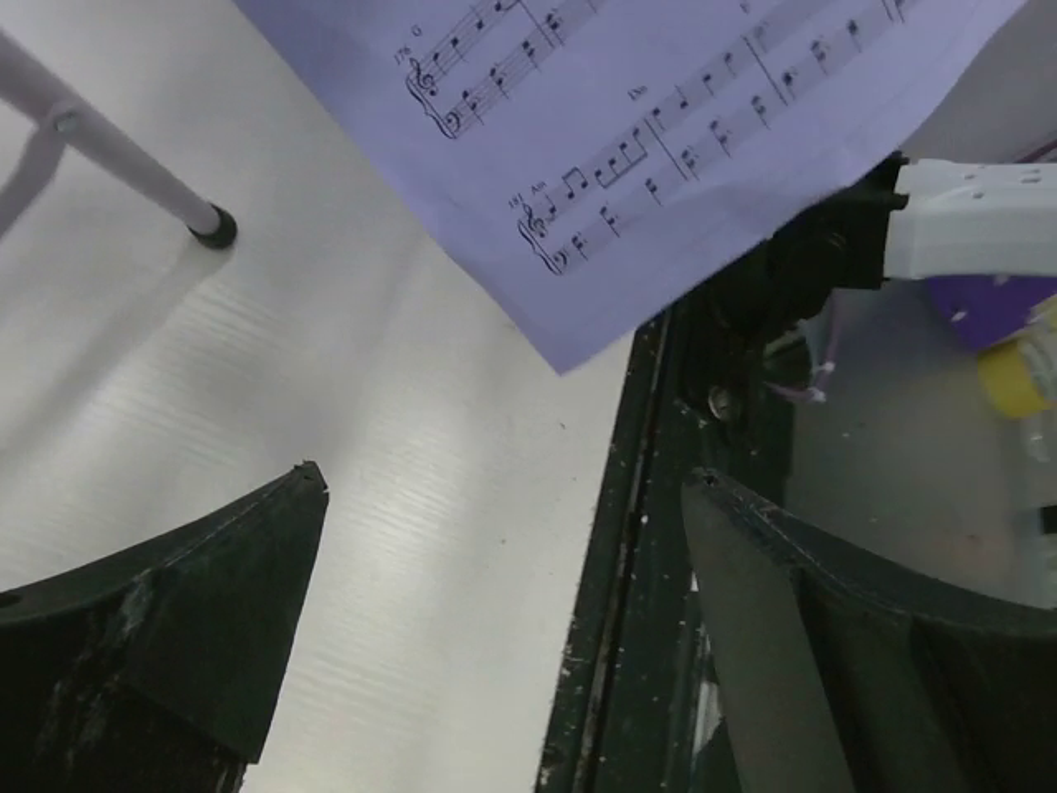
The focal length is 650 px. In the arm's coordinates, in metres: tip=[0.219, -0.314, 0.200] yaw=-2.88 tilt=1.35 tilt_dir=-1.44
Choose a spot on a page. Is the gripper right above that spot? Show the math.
Page: at (592, 152)
Where the gripper would land: (317, 593)
Gap right in the image ≈ 0.016 m
Gap up in the image ≈ 0.094 m
Image right, in the arm's axes = (cos(yaw), sin(yaw)) = (cos(-2.88), sin(-2.88)) = (-0.966, -0.259)
Image up, in the arm's axes = (-sin(yaw), cos(yaw)) = (0.259, -0.966)
Move = gap right · image right + gap up · image up = 0.016 · (-0.966, -0.259) + 0.094 · (0.259, -0.966) = (0.009, -0.095) m
New position = tip + move = (0.219, -0.314) + (0.009, -0.095) = (0.228, -0.409) m
Distance to move = √(0.009² + (-0.095)²) = 0.095 m
Lined up (within 0.02 m)? 0.095 ≥ 0.02, so no
